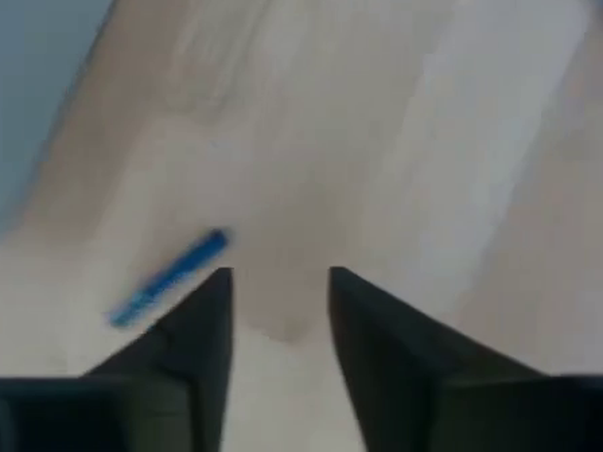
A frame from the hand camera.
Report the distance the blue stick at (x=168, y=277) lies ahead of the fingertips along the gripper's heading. In the pointing direction, the distance still to close between the jaws and the blue stick at (x=168, y=277) is 2.0 in.
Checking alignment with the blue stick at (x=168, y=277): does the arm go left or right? Horizontally, the blue stick at (x=168, y=277) is offset from the gripper to the left.
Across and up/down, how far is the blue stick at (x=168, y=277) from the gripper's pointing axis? The alignment correction needed for the blue stick at (x=168, y=277) in the gripper frame is 1.5 in left and 1.0 in down.
